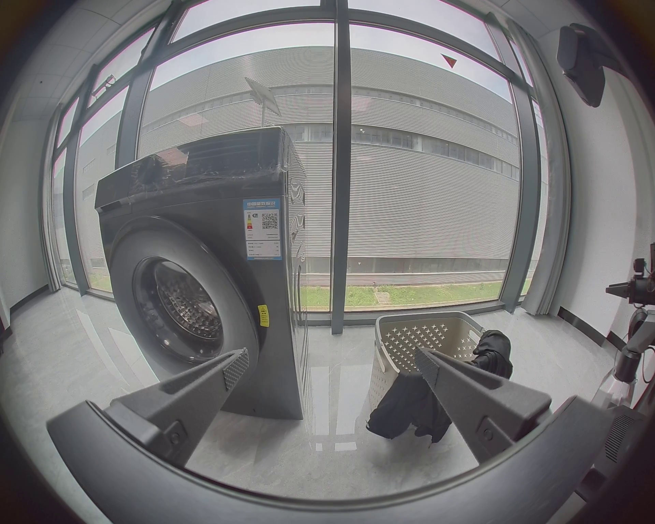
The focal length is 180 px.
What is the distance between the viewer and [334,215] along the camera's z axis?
79.6 centimetres

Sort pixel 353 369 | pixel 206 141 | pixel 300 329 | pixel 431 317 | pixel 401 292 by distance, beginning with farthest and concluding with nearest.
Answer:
pixel 401 292
pixel 353 369
pixel 431 317
pixel 300 329
pixel 206 141

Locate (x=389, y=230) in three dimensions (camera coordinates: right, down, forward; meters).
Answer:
(0.359, -0.176, 0.973)

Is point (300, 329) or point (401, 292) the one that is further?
point (401, 292)

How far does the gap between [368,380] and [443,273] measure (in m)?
0.848

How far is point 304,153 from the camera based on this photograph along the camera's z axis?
83.4 centimetres

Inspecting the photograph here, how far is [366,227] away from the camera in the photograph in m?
0.963

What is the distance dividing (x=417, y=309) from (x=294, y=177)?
116.0 cm

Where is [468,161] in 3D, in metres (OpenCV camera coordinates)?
(0.896, -0.637, 0.840)

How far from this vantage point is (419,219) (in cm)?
95.5

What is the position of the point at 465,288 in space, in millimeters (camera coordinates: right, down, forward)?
(1036, 199, 1113)

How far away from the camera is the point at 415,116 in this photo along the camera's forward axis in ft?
2.480

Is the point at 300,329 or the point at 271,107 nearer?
the point at 300,329

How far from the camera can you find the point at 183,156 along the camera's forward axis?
246 millimetres

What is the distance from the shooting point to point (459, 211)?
94.2 cm

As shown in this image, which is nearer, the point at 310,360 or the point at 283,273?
the point at 283,273

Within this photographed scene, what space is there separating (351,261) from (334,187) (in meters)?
0.432

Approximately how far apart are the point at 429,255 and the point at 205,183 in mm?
1155

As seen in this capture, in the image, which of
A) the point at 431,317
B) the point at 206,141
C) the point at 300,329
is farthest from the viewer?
the point at 431,317

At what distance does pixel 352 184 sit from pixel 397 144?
34.4 centimetres

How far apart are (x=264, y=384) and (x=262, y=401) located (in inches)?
3.93

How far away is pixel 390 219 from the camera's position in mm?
953

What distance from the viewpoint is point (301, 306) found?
51.8cm
